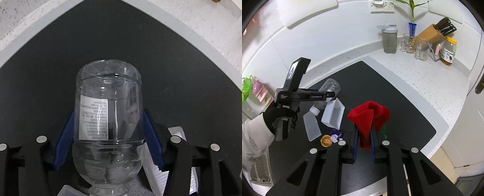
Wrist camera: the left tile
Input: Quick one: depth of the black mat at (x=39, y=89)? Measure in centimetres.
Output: The black mat at (x=39, y=89) sits about 14.2 cm away.
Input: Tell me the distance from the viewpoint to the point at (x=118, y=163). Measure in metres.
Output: 0.091 m from the camera.
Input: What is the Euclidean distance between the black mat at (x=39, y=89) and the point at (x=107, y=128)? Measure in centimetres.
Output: Roughly 10.3 cm in a straight line.
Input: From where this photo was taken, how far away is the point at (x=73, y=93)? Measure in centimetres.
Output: Maybe 15.3 cm.
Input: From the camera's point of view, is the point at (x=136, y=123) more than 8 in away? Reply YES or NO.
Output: NO.
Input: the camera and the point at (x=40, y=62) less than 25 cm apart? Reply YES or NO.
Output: YES.
